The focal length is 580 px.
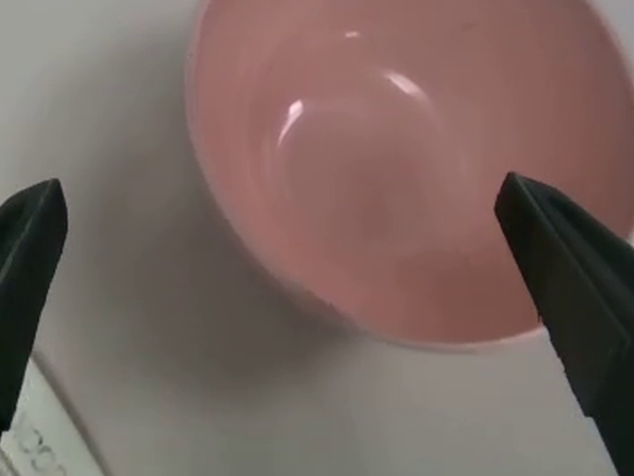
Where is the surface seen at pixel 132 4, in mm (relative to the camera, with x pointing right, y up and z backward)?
(-81, 103, -246)

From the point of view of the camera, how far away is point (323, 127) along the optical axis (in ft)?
0.785

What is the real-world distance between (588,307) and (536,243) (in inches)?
0.74

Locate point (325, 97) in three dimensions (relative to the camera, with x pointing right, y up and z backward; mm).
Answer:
(3, 57, -239)

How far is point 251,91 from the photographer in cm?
21.7

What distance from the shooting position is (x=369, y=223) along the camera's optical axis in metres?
0.240

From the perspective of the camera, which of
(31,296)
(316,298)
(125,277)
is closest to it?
(31,296)

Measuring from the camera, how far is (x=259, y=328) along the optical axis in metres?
0.227

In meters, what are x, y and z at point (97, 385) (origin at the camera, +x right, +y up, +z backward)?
(-0.079, -0.053, -0.203)

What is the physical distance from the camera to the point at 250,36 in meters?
0.206

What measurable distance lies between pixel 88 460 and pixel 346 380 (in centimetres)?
10.0

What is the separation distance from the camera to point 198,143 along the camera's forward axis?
6.24 inches

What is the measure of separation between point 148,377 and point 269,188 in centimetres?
8.4

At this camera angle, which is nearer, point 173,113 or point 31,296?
point 31,296

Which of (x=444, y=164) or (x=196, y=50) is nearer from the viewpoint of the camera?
(x=196, y=50)

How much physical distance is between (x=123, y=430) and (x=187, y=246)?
0.235 ft

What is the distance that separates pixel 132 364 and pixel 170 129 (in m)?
0.096

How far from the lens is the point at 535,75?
22.6 centimetres

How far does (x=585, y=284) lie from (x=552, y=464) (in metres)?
0.182

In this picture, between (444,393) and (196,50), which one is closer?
(196,50)

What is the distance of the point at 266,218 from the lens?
21.8 cm

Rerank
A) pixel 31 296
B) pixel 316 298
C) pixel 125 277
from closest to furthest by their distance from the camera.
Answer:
pixel 31 296 < pixel 316 298 < pixel 125 277

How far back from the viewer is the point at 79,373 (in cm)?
20.2
